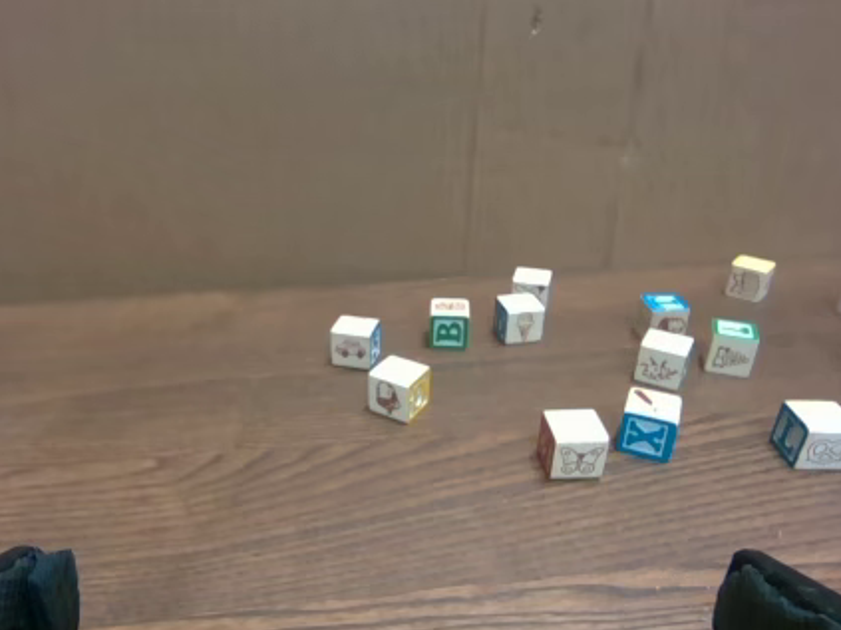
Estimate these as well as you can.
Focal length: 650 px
sideways move needed to align with the green-faced cube at x=452, y=309?
Right by 61mm.
Find the left/right offset of the pale wooden cube at x=571, y=434 relative to the tips of the gripper.
Right by 110mm.
What is the depth gap between the gripper fingertips and the pale wooden cube at x=571, y=434, along the approach direction only?
231mm.
